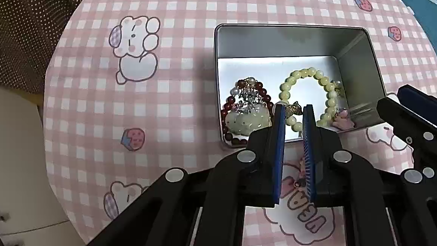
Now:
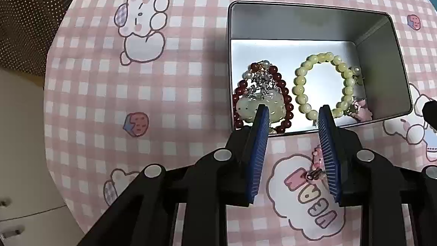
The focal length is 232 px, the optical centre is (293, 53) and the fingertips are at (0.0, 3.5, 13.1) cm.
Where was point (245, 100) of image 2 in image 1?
[233, 114]
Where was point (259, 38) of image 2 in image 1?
[245, 56]
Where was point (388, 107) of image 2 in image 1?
[369, 116]
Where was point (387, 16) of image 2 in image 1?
[364, 30]
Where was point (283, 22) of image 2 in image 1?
[266, 41]
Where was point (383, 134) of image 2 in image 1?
[367, 142]
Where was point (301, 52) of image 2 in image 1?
[284, 68]
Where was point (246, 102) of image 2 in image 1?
[234, 116]
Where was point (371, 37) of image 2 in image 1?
[351, 51]
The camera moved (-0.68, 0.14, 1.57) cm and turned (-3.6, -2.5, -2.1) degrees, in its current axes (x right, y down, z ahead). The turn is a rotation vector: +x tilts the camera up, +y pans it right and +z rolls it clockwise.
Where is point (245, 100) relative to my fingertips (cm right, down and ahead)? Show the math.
Match in image 1: (233, 114)
Lens distortion: small
With the camera's turn undone = (233, 114) rotated by (3.6, 2.5, 2.1) degrees = (243, 96)
Disparity in y = 96 − 100 = -4 px, too small to triangulate
Depth by eye ≈ 19.2 cm
Right of the camera ≈ -4.1 cm
Down from the camera ≈ 4.0 cm
From the fingertips = (right, down, depth) − fingertips = (-4.1, 4.0, 19.2) − (0.0, 3.5, 13.1) = (-4.1, 0.5, 6.1) cm
Between the fingers? no
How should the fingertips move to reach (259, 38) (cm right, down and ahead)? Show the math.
Match in image 1: (245, 56)
Lens distortion: small
With the camera's turn undone = (245, 56) rotated by (3.6, 2.5, 2.1) degrees = (256, 40)
Disparity in x = 256 − 259 = -3 px, too small to triangulate
Depth by eye ≈ 22.0 cm
Right of the camera = (x − centre x) × depth ÷ focal length = (259 − 293) × 22.0 ÷ 232 = -3.2 cm
Down from the camera = (y − centre y) × depth ÷ focal length = (38 − 53) × 22.0 ÷ 232 = -1.4 cm
From the fingertips = (right, down, depth) − fingertips = (-3.2, -1.4, 22.0) − (0.0, 3.5, 13.1) = (-3.2, -4.9, 8.9) cm
Between the fingers? no
